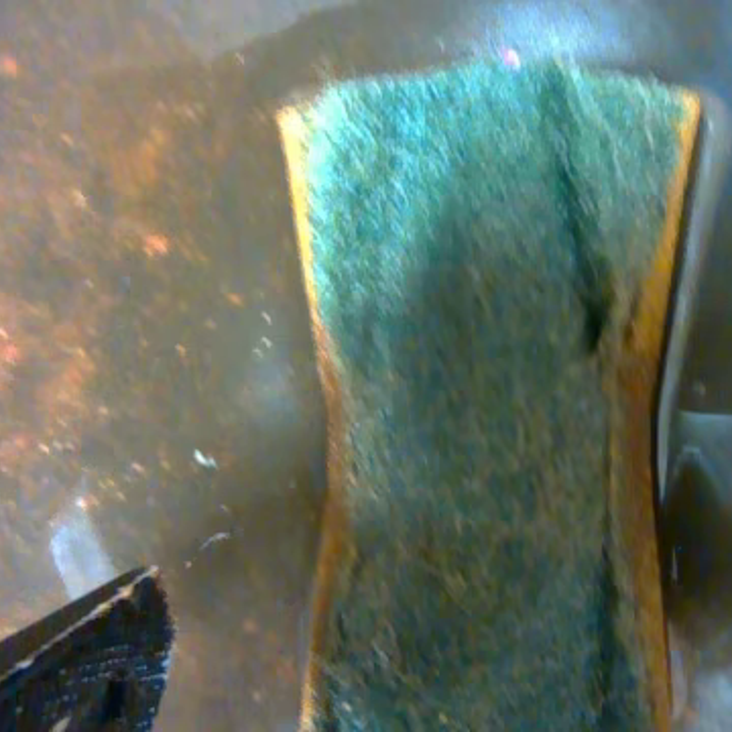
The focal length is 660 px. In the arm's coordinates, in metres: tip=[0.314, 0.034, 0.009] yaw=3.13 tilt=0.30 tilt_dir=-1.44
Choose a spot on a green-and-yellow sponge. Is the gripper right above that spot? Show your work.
Green-and-yellow sponge: pixel (482, 348)
Going straight down, the gripper lands at: (464, 605)
Error right in the picture ≈ 0.003 m
Error up in the picture ≈ 0.038 m
Picture right, in the arm's axes = (cos(yaw), sin(yaw)) = (cos(3.13), sin(3.13)) = (-1.000, 0.012)
Picture up, in the arm's axes = (-sin(yaw), cos(yaw)) = (-0.012, -1.000)
Move = error right · picture right + error up · picture up = 0.003 · (-1.000, 0.012) + 0.038 · (-0.012, -1.000) = (-0.003, -0.038) m
Target = tip + move = (0.314, 0.034) + (-0.003, -0.038) = (0.311, -0.004) m
Length of the move = √((-0.003)² + (-0.038)²) = 0.038 m
Lined up (within 0.02 m)? 0.038 ≥ 0.02, so no
